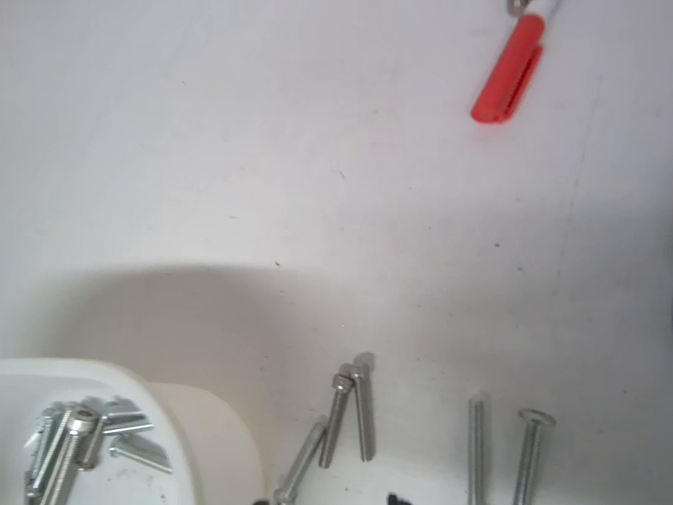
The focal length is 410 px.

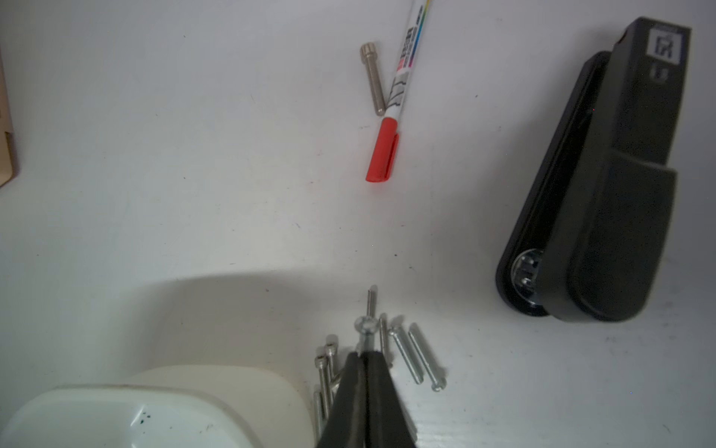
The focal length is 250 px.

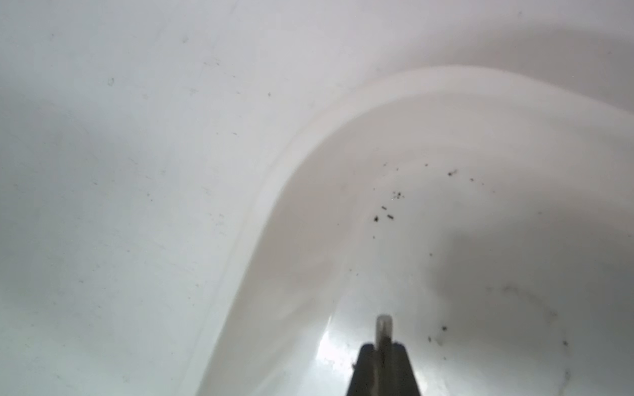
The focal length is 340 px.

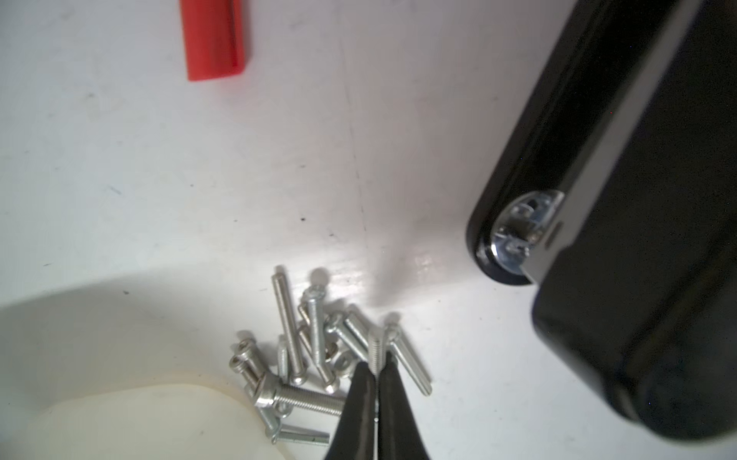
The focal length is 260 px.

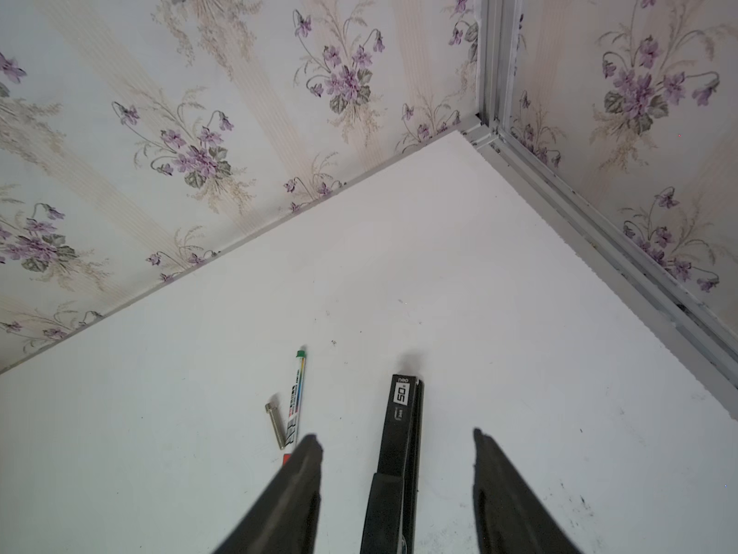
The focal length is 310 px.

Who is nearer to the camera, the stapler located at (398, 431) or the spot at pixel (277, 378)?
stapler located at (398, 431)
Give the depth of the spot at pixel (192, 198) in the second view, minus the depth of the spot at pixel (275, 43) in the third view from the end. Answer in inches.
2.1
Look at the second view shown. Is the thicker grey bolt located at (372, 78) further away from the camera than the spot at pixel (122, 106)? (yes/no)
No
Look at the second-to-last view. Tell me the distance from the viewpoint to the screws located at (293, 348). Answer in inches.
4.8
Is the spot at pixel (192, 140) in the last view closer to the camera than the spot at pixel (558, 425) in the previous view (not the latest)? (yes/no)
No
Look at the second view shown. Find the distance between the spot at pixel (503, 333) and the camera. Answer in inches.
5.8
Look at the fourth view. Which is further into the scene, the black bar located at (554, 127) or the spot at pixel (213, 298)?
spot at pixel (213, 298)
